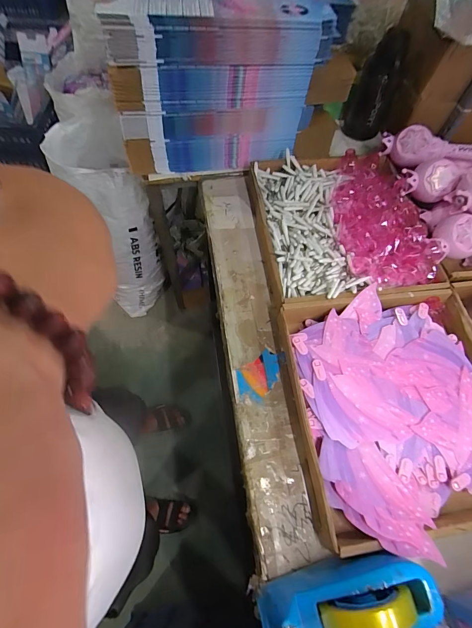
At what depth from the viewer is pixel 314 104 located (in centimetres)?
72.9

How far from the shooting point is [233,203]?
2.564ft

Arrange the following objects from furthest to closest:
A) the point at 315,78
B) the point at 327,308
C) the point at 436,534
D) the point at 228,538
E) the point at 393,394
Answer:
the point at 228,538, the point at 315,78, the point at 327,308, the point at 393,394, the point at 436,534

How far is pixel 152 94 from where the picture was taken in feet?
2.129

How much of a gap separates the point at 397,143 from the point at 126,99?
60.9 cm

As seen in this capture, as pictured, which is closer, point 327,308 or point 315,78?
point 327,308

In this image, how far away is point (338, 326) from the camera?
598mm

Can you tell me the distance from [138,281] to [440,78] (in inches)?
42.75

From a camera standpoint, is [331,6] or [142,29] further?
[331,6]

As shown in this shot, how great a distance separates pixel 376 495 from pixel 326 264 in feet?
1.319

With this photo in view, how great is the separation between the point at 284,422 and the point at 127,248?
85.6 centimetres

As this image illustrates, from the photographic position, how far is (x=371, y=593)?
38.2 centimetres

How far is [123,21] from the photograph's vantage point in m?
0.556

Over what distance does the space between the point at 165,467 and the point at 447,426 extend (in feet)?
3.140

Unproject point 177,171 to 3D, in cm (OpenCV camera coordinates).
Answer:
(-14.5, -35.6, 81.2)

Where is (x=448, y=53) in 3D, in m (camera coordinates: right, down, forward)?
(0.453, -0.557, 0.696)

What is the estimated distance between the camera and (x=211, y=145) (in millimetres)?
765

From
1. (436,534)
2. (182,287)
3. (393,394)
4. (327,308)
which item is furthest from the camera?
(182,287)

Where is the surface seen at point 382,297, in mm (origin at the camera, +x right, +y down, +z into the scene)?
(283, -32, 628)

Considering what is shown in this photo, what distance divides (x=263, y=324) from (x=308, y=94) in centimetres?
51.1

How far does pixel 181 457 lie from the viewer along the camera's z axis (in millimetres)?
1203

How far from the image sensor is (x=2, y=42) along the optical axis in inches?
71.83

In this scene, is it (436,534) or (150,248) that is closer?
(436,534)
